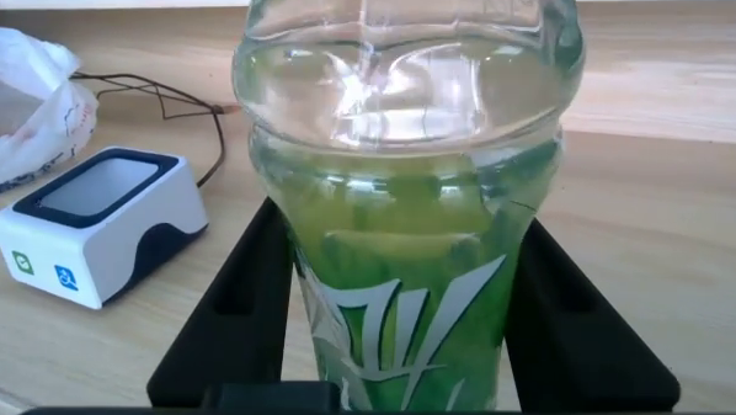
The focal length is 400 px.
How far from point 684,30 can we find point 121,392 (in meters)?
0.574

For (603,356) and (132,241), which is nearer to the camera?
(603,356)

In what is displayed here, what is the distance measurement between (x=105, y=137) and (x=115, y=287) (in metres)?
0.393

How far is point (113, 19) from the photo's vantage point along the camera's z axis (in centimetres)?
67.2

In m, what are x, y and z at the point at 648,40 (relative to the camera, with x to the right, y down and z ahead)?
(0.294, -0.176, 0.425)

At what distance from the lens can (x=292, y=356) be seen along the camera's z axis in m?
0.243

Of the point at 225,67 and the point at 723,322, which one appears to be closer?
the point at 723,322

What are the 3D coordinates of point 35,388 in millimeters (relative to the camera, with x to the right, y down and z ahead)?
(-197, 107, 232)

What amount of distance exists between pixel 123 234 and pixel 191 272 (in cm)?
5.8

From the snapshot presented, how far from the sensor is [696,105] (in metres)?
0.441

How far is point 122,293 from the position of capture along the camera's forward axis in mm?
292

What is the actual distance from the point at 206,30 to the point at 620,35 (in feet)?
1.884

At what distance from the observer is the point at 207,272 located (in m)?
0.312

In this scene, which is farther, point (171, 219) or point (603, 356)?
point (171, 219)

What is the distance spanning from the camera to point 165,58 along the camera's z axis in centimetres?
69.2

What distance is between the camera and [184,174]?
0.319 metres

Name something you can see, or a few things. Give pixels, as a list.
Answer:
- bottle [405, 97]

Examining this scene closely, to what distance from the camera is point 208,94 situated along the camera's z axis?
697 millimetres
